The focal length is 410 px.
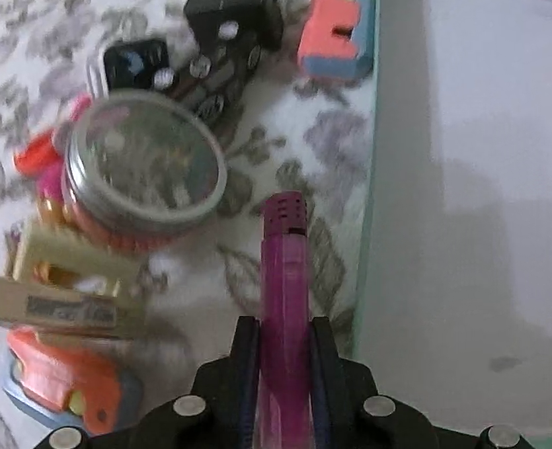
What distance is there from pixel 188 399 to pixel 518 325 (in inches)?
5.49

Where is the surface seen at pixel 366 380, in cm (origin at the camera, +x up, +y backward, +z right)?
(-3.9, -9.4, 2.2)

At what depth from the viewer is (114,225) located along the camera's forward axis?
0.487 feet

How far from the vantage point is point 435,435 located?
0.069 metres

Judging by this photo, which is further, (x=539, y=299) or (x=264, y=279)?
(x=539, y=299)

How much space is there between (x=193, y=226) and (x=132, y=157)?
0.038 meters

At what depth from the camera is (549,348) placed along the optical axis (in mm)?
141

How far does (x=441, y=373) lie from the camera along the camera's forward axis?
14.7 centimetres

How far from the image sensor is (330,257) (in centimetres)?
17.6

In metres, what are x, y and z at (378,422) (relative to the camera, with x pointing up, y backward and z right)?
(-0.040, -0.074, 0.021)

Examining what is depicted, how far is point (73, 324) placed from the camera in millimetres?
133

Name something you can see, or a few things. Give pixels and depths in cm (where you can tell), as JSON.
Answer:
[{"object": "glass jar", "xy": [143, 166]}, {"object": "orange toy", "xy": [65, 376], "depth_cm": 14.8}]

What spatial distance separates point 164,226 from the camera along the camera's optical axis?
0.152m

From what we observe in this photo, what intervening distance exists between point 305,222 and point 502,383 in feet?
0.351

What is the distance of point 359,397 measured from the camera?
87mm

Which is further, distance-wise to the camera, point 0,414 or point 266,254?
point 0,414

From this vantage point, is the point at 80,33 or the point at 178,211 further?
the point at 80,33

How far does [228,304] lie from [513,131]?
16.8cm
